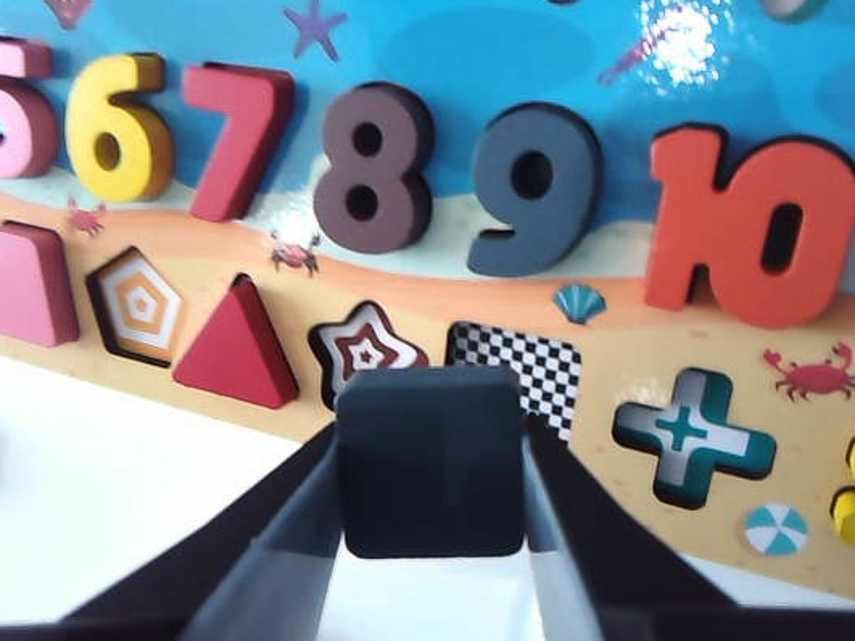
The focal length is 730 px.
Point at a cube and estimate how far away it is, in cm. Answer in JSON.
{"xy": [432, 463], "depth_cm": 12.8}
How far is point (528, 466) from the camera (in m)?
0.116
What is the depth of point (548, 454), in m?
0.117
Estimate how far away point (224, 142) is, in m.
0.181
